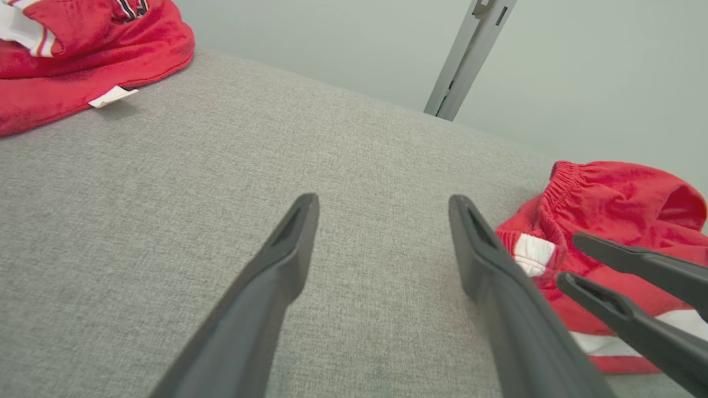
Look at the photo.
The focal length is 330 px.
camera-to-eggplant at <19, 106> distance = Not in the image.
